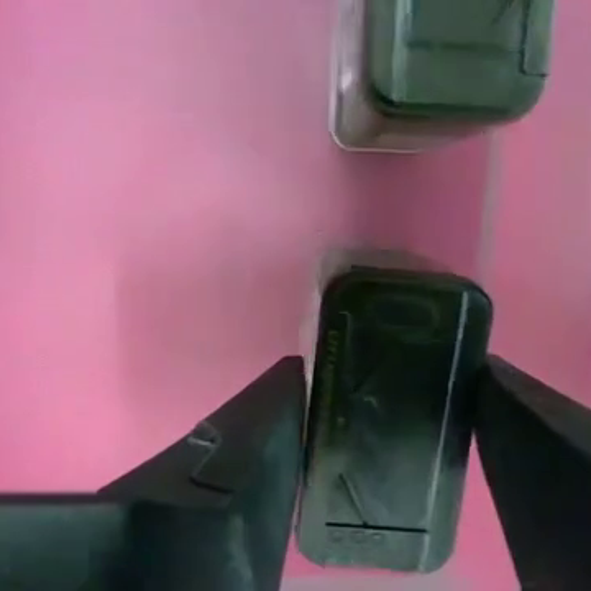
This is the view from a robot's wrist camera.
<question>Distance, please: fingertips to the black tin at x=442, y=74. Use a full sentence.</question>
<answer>From the fingertips, the distance to the black tin at x=442, y=74 comes to 2.3in.</answer>
